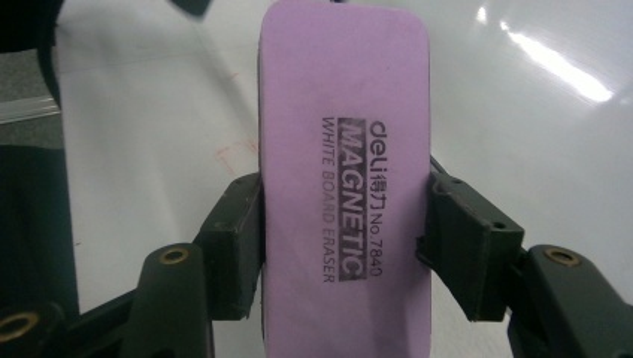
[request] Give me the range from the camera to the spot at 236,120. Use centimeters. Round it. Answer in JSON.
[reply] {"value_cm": 23}
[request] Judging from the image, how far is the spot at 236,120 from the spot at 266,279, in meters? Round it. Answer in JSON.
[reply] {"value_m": 0.17}
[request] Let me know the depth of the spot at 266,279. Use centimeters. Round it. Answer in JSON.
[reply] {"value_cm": 9}
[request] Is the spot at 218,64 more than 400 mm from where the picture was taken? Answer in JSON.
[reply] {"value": false}
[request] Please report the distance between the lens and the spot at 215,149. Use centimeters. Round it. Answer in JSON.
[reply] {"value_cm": 21}
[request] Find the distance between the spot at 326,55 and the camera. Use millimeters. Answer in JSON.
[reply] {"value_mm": 87}
